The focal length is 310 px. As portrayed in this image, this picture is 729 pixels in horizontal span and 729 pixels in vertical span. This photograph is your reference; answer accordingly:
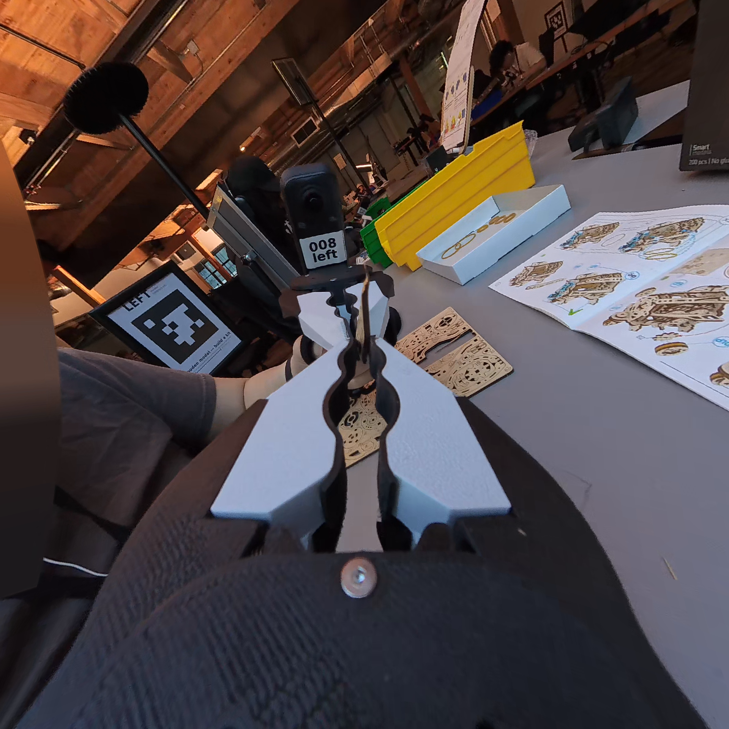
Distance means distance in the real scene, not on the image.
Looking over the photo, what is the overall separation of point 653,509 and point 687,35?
9.602 feet

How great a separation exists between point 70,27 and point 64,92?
69.1cm

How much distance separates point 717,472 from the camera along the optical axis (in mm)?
133

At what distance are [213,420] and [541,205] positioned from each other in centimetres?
53.6

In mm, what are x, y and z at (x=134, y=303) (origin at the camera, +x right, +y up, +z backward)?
(-583, 153, -774)

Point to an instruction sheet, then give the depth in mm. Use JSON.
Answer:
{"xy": [631, 300], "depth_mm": 226}

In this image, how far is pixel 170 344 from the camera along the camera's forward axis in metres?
0.819

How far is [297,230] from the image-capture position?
25.7 cm

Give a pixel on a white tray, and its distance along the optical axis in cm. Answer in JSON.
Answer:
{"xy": [532, 209], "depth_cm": 39.5}

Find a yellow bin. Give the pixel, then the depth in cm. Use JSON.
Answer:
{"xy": [453, 197], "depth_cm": 55.1}

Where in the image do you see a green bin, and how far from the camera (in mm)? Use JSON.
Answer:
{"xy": [368, 236], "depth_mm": 780}

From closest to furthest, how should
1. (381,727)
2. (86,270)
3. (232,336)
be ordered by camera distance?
(381,727)
(232,336)
(86,270)

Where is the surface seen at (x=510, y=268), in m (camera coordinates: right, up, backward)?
(0.183, 0.121, -0.384)

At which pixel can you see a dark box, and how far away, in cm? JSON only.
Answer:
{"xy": [706, 98], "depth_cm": 25.5}

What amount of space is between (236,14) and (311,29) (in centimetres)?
89.4

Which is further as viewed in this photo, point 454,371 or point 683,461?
point 454,371

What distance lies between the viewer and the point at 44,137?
119.72 inches

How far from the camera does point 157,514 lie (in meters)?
0.064

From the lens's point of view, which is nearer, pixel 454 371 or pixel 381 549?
pixel 381 549

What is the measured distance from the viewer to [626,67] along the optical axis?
349.7 cm

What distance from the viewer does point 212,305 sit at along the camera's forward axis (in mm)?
911

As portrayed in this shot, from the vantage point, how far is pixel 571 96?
328.2cm
